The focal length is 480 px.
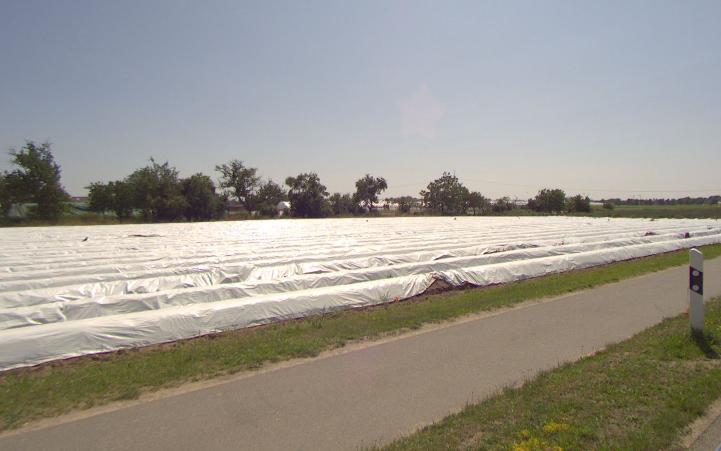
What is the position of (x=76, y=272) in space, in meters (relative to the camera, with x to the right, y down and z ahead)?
(-8.47, 1.34, 14.29)

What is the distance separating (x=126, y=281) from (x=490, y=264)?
9844 millimetres

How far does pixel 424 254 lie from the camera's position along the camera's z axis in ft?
59.7

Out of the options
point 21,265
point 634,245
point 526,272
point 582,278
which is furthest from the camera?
point 634,245

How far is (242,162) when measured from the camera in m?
72.2

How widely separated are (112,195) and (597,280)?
199ft

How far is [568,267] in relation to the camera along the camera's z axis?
15980 mm

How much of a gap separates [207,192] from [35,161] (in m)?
19.9

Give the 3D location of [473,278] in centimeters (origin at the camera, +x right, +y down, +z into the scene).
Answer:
(301, 134, 1294)

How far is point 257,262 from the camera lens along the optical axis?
51.8ft

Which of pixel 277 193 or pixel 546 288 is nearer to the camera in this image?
pixel 546 288

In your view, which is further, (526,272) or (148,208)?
(148,208)

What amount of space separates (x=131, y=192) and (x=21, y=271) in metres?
49.6

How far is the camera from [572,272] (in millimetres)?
15059

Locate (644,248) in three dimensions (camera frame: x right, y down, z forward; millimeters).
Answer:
(11901, 894, 20272)

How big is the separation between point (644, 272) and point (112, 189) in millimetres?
61223

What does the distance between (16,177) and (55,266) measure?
48163 millimetres

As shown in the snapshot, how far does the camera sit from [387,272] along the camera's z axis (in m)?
13.5

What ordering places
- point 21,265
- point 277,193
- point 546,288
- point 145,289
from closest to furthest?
1. point 546,288
2. point 145,289
3. point 21,265
4. point 277,193

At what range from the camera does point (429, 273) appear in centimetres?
1222

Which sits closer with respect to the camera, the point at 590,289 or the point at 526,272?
the point at 590,289

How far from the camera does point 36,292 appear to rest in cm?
1041

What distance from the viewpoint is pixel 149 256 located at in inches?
701
